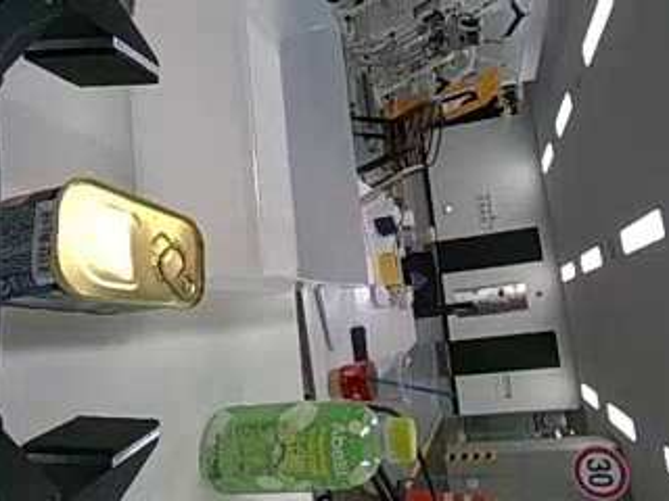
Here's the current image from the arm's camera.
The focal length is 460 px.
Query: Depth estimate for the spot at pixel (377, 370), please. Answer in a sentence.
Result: The spot at pixel (377, 370) appears at a camera distance of 89.3 cm.
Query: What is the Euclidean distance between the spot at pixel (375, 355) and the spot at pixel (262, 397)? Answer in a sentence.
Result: Taking depth into account, the spot at pixel (375, 355) and the spot at pixel (262, 397) are 84.4 cm apart.
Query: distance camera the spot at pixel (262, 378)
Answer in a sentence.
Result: In this image, the depth of the spot at pixel (262, 378) is roughly 43.9 cm.
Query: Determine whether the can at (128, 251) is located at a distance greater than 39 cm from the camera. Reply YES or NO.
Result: NO
